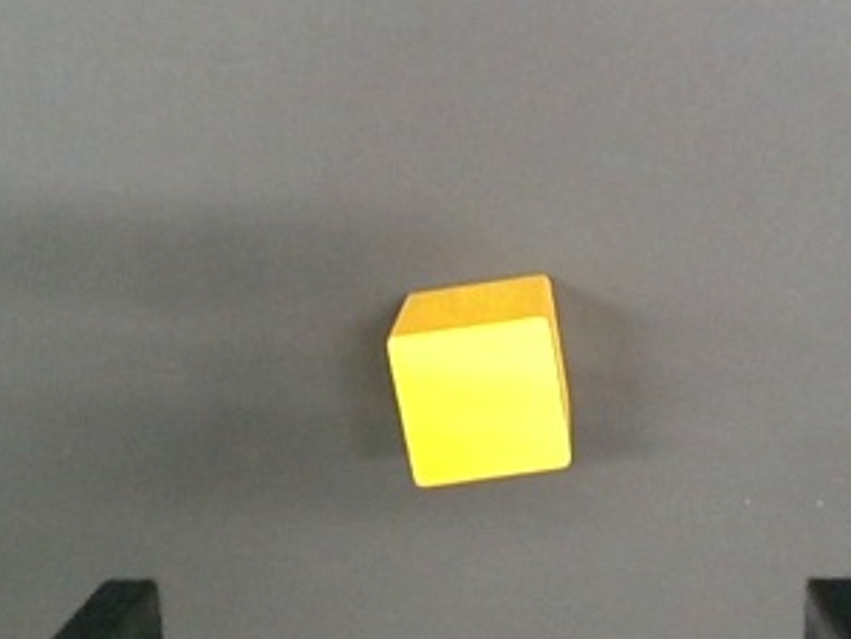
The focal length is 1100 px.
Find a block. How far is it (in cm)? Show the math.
Position in the image: (482, 383)
Endpoints: (394, 393), (565, 370)
Span in the image = √((565 − 394)² + (393 − 370)²) = 173 px
True span ≈ 5.2 cm
Distance from the camera = focal length × true span / span in the image = 1100 × 5.2 / 173 = 33.1 cm
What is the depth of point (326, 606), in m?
0.405
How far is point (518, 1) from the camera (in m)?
0.357
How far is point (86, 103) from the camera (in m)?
0.364
